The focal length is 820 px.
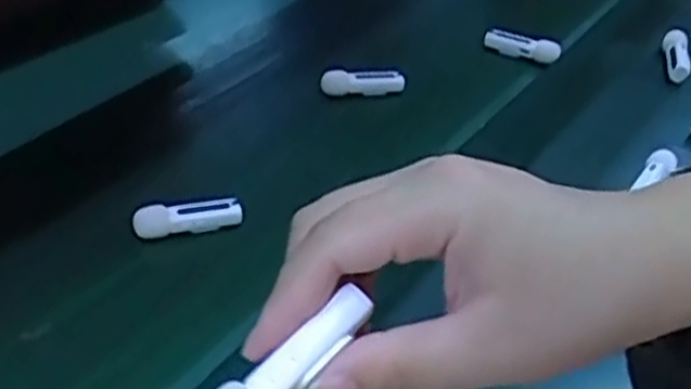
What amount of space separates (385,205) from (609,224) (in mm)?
73

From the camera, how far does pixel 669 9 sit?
0.83 m

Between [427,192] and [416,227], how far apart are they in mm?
10

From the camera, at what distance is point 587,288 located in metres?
0.24

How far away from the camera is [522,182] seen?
9.76 inches

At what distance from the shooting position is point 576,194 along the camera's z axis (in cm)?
26.3

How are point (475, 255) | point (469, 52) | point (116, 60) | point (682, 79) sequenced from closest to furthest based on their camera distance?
point (475, 255)
point (682, 79)
point (469, 52)
point (116, 60)

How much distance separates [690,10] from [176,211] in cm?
59.8

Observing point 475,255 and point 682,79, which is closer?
point 475,255

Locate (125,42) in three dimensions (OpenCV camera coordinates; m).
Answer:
(-0.236, -0.163, 0.878)

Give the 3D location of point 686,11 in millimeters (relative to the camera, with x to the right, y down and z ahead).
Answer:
(348, -187, 838)

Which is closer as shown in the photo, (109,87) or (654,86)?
(654,86)

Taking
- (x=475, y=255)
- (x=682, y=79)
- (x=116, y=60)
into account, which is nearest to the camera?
(x=475, y=255)

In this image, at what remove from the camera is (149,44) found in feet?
2.87

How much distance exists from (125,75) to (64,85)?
6.9 cm

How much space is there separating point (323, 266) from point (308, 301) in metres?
0.01

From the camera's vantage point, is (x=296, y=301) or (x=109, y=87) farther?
(x=109, y=87)

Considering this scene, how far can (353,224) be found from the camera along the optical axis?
0.24 meters

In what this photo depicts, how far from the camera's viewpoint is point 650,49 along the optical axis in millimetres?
711

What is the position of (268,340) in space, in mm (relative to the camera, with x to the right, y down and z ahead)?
(-23, 44, 247)

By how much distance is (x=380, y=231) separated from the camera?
0.23m

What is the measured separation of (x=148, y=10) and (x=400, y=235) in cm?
68.6

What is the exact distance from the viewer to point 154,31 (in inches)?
34.10
